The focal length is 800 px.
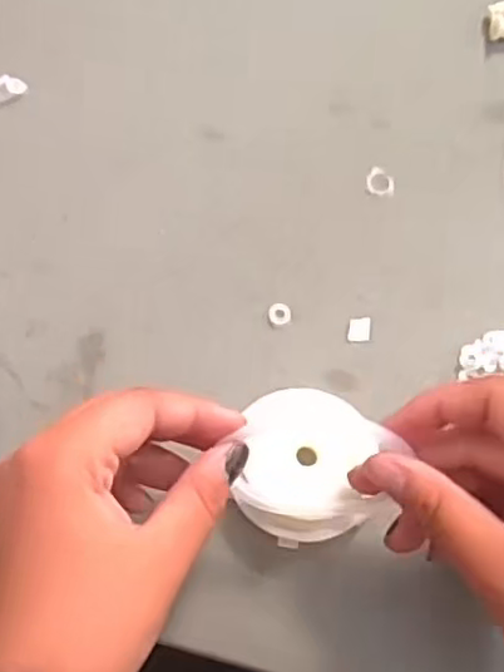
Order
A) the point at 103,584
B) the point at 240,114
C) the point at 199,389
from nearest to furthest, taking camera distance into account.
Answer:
the point at 103,584
the point at 199,389
the point at 240,114

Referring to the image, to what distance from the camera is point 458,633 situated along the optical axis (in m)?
0.29

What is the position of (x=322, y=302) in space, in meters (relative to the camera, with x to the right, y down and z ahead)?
(0.030, -0.014, 0.344)

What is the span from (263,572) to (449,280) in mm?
149

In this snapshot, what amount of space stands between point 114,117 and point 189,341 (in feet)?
0.39

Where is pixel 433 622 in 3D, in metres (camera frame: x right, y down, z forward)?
(0.066, 0.105, 0.296)

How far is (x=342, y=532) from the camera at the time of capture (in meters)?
0.30

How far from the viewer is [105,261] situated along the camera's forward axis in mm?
345

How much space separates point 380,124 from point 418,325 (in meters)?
0.10

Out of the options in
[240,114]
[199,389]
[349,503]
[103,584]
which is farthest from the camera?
[240,114]

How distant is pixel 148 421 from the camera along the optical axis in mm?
248

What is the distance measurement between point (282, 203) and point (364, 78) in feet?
0.25

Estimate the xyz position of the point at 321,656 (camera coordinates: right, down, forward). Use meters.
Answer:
(0.026, 0.119, 0.295)

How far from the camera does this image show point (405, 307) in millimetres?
346

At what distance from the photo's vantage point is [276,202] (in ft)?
1.18

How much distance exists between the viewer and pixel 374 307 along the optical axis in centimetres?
34.5

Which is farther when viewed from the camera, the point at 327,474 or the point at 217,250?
the point at 217,250

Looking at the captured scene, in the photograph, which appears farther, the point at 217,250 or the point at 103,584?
the point at 217,250

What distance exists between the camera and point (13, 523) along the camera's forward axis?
22.5 cm

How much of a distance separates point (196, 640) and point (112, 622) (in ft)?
0.25

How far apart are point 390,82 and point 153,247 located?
0.457ft

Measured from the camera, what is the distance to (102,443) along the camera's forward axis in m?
0.23

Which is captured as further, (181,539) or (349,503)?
(349,503)
